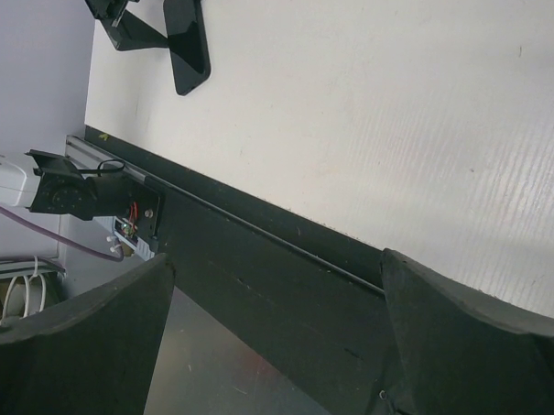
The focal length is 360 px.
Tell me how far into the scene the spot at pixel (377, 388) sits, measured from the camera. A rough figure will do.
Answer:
Approximately 30 cm.
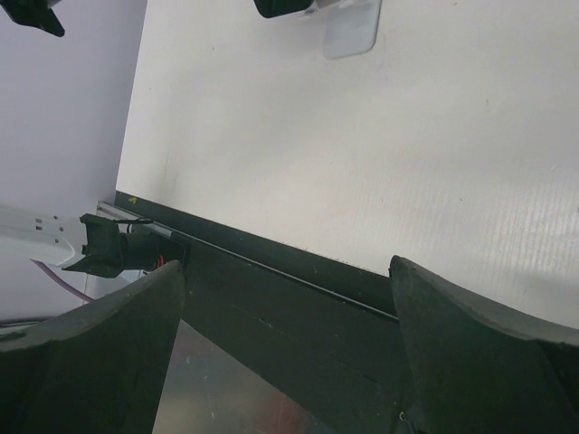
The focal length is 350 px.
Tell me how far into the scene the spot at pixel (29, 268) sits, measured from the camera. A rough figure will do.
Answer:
Approximately 75 cm.
